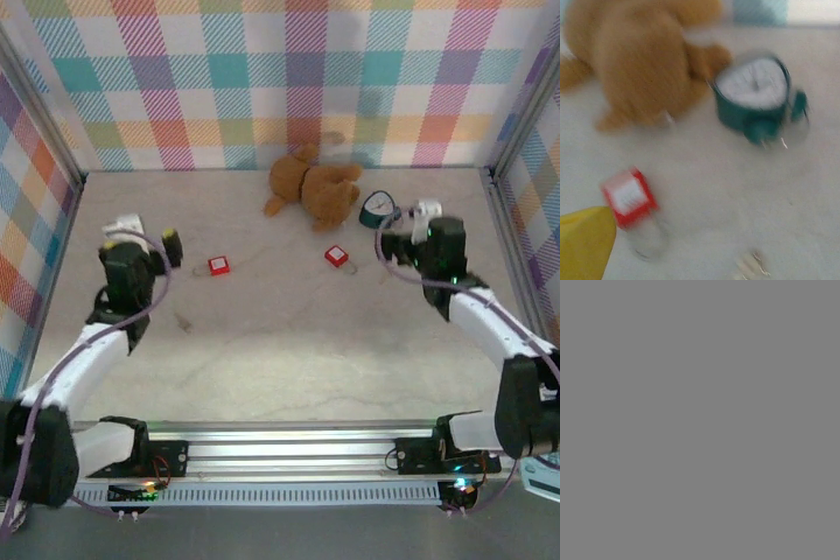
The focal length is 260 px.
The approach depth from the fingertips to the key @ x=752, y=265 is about 8.2 cm.
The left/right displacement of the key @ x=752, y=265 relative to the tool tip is 0.9 cm right.
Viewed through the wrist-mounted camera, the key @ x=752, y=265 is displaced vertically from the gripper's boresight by 14.4 cm down.
